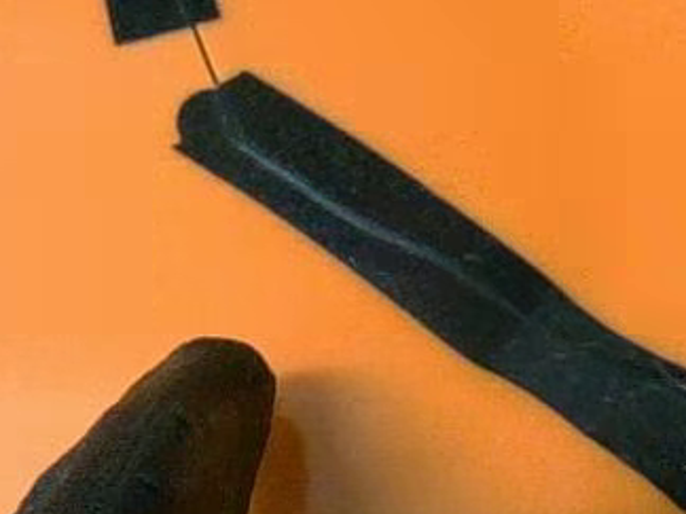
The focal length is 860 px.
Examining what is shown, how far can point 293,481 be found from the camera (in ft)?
0.358

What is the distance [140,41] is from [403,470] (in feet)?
0.264

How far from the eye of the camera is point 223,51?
0.137 meters

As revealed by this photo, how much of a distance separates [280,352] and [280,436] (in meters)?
0.012

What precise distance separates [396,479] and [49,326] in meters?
0.053

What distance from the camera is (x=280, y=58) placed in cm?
13.5

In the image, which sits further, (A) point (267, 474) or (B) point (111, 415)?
(A) point (267, 474)

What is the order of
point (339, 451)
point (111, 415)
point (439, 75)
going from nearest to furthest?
1. point (111, 415)
2. point (339, 451)
3. point (439, 75)

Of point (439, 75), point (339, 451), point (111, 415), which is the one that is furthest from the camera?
point (439, 75)

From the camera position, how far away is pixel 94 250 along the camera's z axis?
4.97 inches

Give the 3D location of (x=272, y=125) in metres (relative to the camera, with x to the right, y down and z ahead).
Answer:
(-0.010, -0.020, 0.130)

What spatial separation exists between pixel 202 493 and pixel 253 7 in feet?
0.281

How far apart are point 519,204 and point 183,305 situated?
50 millimetres

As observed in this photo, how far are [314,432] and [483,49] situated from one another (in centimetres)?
6.4

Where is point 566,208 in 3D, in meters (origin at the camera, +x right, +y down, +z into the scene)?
(0.032, -0.007, 0.119)

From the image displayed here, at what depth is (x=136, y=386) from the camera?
0.287 feet

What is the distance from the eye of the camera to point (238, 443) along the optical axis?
0.091m

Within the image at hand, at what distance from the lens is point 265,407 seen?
0.322 ft

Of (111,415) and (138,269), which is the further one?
(138,269)

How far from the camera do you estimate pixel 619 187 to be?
11.9 cm

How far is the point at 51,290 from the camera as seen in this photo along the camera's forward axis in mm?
124

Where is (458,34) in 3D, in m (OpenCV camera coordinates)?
(0.018, -0.035, 0.134)
